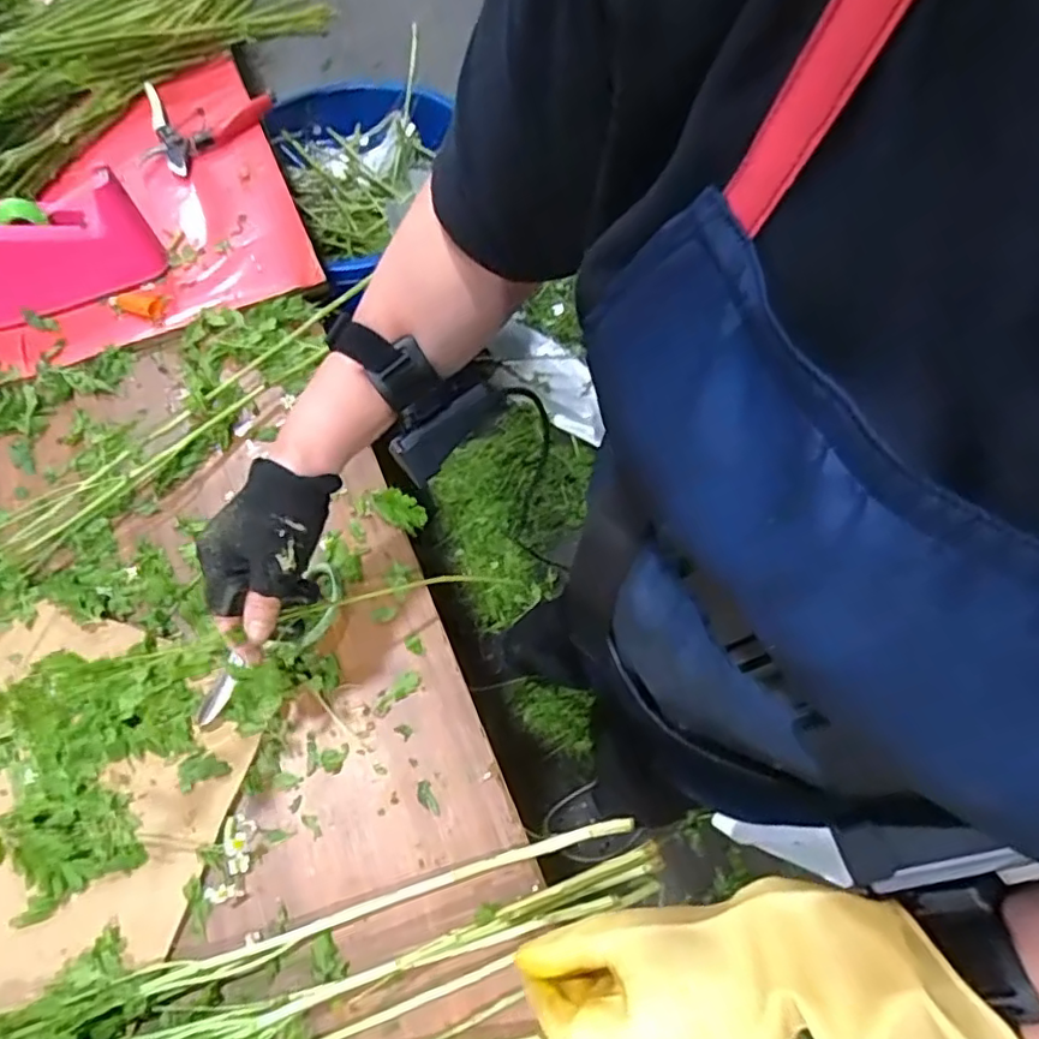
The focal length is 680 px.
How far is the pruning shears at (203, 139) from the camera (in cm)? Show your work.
Edge pixels: (146, 100), (273, 101)
True span parallel to the image plane ~ 16.3 cm
Span in the image = sqrt((273 - 146)**2 + (101 - 100)**2) = 127 px
Distance from the camera = focal length * true span / span in the image = 680 * 16.3 / 127 = 87.3 cm
